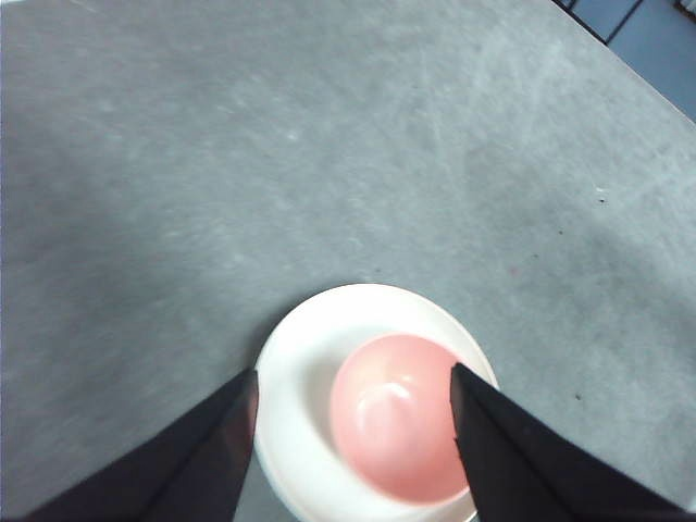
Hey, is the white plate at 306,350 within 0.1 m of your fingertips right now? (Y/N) N
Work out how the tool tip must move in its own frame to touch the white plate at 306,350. left 0.042 m, down 0.137 m, forward 0.245 m
